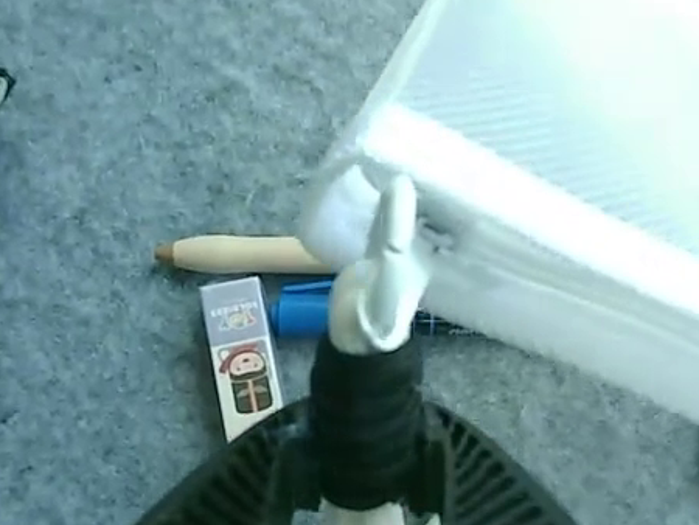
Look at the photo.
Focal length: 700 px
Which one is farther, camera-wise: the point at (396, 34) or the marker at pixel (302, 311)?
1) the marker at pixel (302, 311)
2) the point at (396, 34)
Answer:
2)
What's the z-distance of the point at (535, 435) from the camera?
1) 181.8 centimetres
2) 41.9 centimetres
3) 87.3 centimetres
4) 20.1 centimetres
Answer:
4)
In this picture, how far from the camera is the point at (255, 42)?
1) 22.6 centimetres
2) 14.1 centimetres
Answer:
1)
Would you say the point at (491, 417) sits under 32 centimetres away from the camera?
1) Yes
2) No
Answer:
1)
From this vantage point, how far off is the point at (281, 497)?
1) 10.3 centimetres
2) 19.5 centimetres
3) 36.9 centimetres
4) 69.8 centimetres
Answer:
1)
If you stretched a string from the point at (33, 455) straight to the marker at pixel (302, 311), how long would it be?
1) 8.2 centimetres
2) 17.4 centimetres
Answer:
1)
